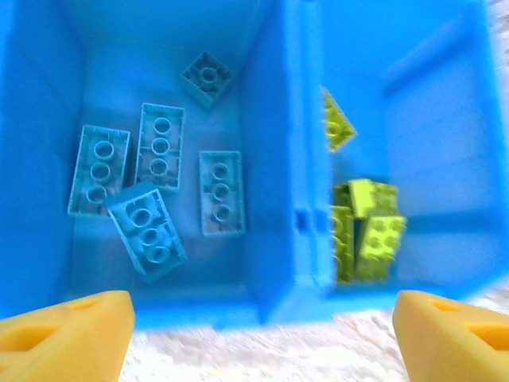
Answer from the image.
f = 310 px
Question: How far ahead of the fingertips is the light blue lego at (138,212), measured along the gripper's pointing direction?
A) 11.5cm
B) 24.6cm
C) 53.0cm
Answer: A

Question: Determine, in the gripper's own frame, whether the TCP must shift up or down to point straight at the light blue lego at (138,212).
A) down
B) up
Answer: A

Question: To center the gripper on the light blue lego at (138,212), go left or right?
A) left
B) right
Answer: A

